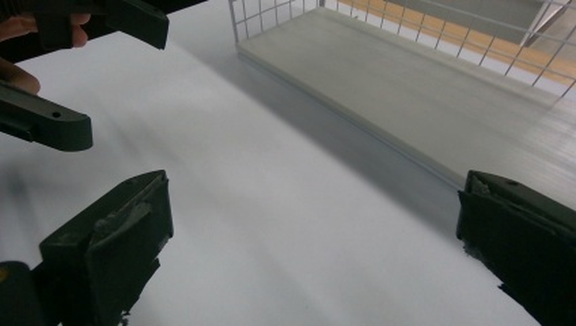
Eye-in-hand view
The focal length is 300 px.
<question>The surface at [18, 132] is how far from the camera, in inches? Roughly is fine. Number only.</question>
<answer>5</answer>
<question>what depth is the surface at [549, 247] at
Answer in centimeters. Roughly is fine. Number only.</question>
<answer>6</answer>
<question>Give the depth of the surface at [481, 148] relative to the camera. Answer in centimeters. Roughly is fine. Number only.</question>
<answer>24</answer>
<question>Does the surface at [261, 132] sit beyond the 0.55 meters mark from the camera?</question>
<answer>no</answer>
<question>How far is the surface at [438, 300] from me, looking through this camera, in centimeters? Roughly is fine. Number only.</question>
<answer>18</answer>
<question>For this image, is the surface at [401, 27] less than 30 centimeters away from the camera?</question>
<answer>no</answer>
